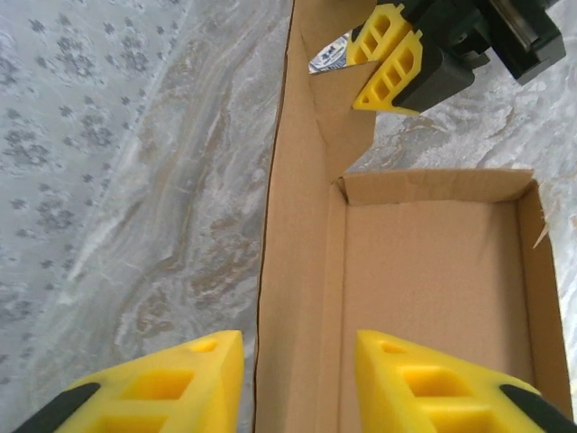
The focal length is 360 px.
what's the real distance the point at [186, 41] to the point at [336, 357]
A. 961 mm B. 459 mm C. 317 mm D. 664 mm
B. 459 mm

what depth is the point at [208, 135] at
A. 287 mm B. 441 mm C. 186 mm
B. 441 mm

Camera-to-point at [372, 188] range?
A. 220 mm B. 143 mm C. 337 mm D. 94 mm
C. 337 mm

Estimate the camera's range to the point at [59, 202].
A. 424 mm B. 724 mm
A. 424 mm

Give me the range from the camera to the point at [336, 357].
A. 549 mm B. 189 mm C. 322 mm D. 937 mm
C. 322 mm

Of the point at [186, 41] and the point at [524, 219], which has the smaller depth?
A. the point at [524, 219] B. the point at [186, 41]
A. the point at [524, 219]

How far is it from the point at [250, 71] over to the point at [208, 135]?
A. 100 mm B. 52 mm
A. 100 mm

